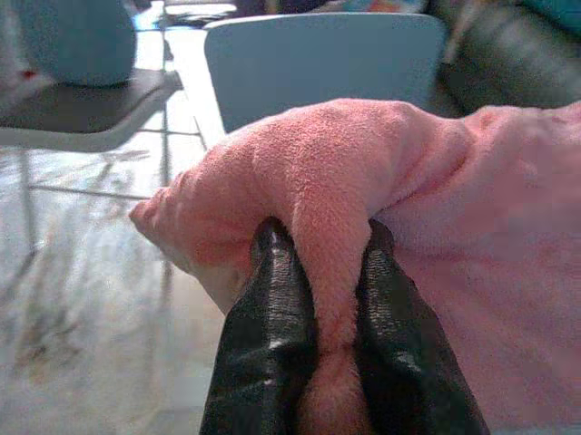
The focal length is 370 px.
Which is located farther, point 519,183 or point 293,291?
point 519,183

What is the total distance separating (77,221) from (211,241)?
3.942ft

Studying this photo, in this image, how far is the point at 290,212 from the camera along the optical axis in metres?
0.07

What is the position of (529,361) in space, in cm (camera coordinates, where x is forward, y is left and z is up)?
(9.4, -6.0, -3.7)

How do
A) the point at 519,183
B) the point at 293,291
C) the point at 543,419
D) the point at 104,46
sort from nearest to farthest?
1. the point at 293,291
2. the point at 543,419
3. the point at 519,183
4. the point at 104,46

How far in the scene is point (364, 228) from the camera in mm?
70

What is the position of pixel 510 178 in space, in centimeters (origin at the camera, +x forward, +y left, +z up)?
(10.8, -6.4, 1.2)

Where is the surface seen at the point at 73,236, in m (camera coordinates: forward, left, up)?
(1.092, 0.655, -0.056)

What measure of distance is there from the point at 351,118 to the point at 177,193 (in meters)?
0.07

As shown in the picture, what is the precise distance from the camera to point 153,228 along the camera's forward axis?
0.14m

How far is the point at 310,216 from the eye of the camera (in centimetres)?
6.8

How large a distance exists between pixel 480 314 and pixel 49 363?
1.01m

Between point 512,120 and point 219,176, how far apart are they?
0.303ft

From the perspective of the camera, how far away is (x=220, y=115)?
578 millimetres

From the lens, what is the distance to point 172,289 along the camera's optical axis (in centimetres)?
95.8

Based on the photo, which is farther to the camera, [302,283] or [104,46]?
[104,46]

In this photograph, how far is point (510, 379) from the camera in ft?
0.30

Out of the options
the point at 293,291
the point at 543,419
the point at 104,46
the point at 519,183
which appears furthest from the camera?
the point at 104,46

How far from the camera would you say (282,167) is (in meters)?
0.08

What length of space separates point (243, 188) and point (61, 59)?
1010 millimetres

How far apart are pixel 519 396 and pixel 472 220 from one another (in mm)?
46

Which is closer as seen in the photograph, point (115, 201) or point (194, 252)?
point (194, 252)

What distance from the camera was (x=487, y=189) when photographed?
106 millimetres
